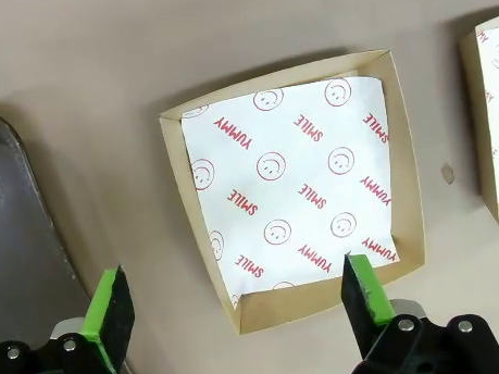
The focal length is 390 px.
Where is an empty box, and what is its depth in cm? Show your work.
Location: (291, 189)
Edges: (191, 224), (414, 157)
Size in the image = sqrt((414 - 191)^2 + (224 - 157)^2) = 233 px
Physical size ≈ 13.6 cm
Depth = focal length * physical size / size in the image = 390 * 13.6 / 233 = 22.8 cm
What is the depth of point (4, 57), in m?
0.206
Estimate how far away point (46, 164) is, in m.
0.221
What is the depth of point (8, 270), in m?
0.225
